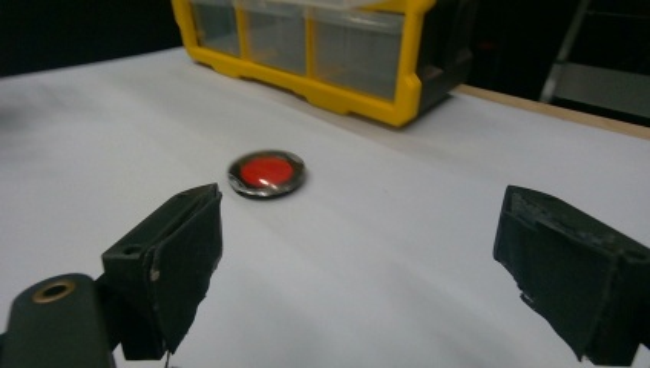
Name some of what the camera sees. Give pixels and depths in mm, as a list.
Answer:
- disc (265, 174): 258 mm

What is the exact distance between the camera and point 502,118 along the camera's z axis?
36.2cm

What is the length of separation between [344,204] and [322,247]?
44 millimetres

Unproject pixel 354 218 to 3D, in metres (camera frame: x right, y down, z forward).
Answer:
(0.021, 0.024, 0.228)

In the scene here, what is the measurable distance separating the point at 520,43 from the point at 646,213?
5.284 feet

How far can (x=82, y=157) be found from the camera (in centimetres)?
29.1

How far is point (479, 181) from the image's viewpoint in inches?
10.38

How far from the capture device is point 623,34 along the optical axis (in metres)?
1.284

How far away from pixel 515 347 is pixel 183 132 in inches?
12.45

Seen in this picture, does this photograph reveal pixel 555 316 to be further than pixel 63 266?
No

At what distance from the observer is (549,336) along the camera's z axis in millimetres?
158

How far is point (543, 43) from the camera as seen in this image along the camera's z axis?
57.83 inches

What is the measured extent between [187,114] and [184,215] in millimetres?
332

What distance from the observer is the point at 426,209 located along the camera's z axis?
0.235 meters

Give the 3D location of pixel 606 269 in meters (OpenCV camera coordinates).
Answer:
(0.050, 0.015, 0.058)

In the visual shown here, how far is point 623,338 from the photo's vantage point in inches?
2.38

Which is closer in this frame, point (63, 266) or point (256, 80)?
point (63, 266)

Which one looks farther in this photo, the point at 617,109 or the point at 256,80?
the point at 617,109
